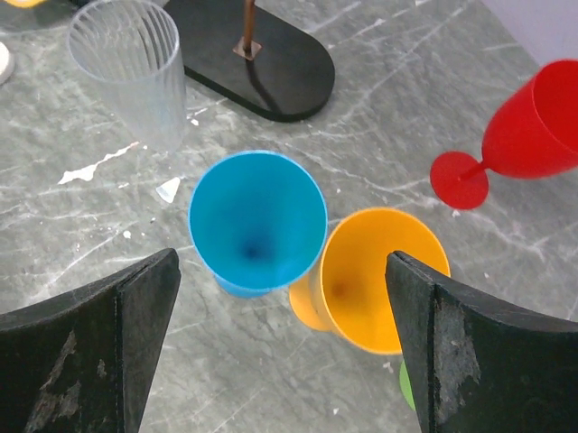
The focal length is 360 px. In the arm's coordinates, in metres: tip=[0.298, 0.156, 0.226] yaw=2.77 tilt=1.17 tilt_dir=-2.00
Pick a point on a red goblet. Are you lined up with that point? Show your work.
Red goblet: at (530, 137)
Going straight down, the gripper lands at: (273, 276)
Offset right in the picture ≈ 0.194 m
Offset up in the picture ≈ 0.107 m
Picture right, in the arm's axes = (cos(yaw), sin(yaw)) = (cos(2.77), sin(2.77)) = (-0.932, 0.363)
Picture up, in the arm's axes = (-sin(yaw), cos(yaw)) = (-0.363, -0.932)
Move = offset right × picture right + offset up × picture up = 0.194 × (-0.932, 0.363) + 0.107 × (-0.363, -0.932) = (-0.220, -0.029) m
Target = tip + move = (0.298, 0.156) + (-0.220, -0.029) = (0.078, 0.127) m
Distance to move = √((-0.220)² + (-0.029)²) = 0.222 m
Lined up (within 0.02 m)? 0.222 ≥ 0.02, so no
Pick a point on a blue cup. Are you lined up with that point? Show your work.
Blue cup: at (257, 211)
Going straight down, the gripper lands at: (273, 276)
Offset right in the picture ≈ -0.011 m
Offset up in the picture ≈ 0.055 m
Picture right, in the arm's axes = (cos(yaw), sin(yaw)) = (cos(2.77), sin(2.77)) = (-0.932, 0.363)
Picture up, in the arm's axes = (-sin(yaw), cos(yaw)) = (-0.363, -0.932)
Move = offset right × picture right + offset up × picture up = -0.011 × (-0.932, 0.363) + 0.055 × (-0.363, -0.932) = (-0.010, -0.055) m
Target = tip + move = (0.298, 0.156) + (-0.010, -0.055) = (0.288, 0.101) m
Distance to move = √((-0.010)² + (-0.055)²) = 0.056 m
Lined up (within 0.02 m)? 0.056 ≥ 0.02, so no
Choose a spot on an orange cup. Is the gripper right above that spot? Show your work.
Orange cup: at (341, 298)
Going straight down, the gripper lands at: (273, 276)
Offset right in the picture ≈ 0.067 m
Offset up in the picture ≈ -0.009 m
Picture right, in the arm's axes = (cos(yaw), sin(yaw)) = (cos(2.77), sin(2.77)) = (-0.932, 0.363)
Picture up, in the arm's axes = (-sin(yaw), cos(yaw)) = (-0.363, -0.932)
Move = offset right × picture right + offset up × picture up = 0.067 × (-0.932, 0.363) + (-0.009) × (-0.363, -0.932) = (-0.059, 0.033) m
Target = tip + move = (0.298, 0.156) + (-0.059, 0.033) = (0.239, 0.189) m
Distance to move = √((-0.059)² + 0.033²) = 0.068 m
Lined up (within 0.02 m)? 0.068 ≥ 0.02, so no
